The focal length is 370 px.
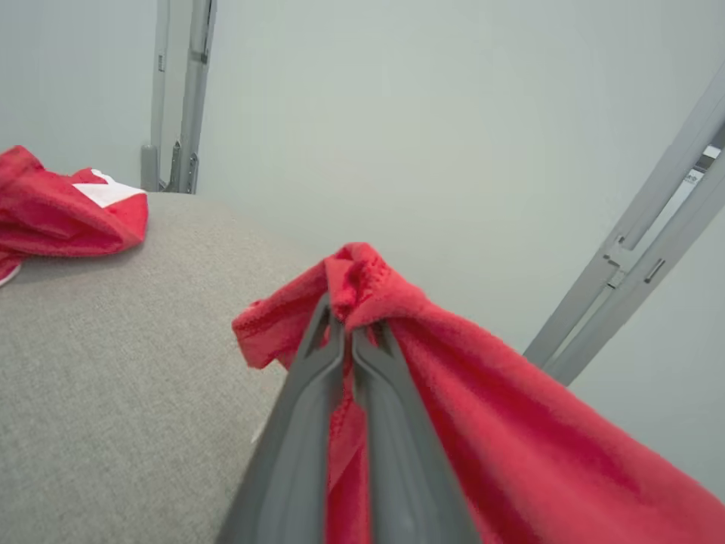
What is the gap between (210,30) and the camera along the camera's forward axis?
3.006 ft

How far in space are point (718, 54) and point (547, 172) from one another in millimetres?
215

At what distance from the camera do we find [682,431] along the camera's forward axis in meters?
0.52

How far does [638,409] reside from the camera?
542mm

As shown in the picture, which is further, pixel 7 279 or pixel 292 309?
pixel 7 279

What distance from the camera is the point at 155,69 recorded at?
0.91 m

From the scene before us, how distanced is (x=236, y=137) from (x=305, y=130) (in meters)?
0.25

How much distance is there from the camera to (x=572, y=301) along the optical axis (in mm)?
571

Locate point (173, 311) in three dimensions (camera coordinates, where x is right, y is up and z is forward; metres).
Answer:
(-0.157, -0.033, 0.299)

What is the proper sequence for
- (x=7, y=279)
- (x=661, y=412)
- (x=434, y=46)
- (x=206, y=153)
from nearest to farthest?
(x=7, y=279)
(x=661, y=412)
(x=434, y=46)
(x=206, y=153)

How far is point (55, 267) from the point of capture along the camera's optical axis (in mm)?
298

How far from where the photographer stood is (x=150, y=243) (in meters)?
0.38

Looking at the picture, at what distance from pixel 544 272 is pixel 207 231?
48.7 centimetres

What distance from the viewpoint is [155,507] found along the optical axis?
0.18 m

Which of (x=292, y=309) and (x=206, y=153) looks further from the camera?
(x=206, y=153)

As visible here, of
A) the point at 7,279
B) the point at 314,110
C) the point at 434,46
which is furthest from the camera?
the point at 314,110

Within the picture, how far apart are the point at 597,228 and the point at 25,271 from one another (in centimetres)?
65.3

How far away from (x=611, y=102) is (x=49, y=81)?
105.7 cm

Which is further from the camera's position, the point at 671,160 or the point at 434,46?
the point at 434,46

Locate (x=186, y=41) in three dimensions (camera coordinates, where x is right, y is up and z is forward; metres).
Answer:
(-0.458, 0.603, 0.927)

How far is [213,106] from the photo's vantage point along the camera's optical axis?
966mm

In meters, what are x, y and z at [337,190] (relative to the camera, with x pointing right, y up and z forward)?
(-0.052, 0.169, 0.780)

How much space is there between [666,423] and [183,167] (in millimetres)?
1221
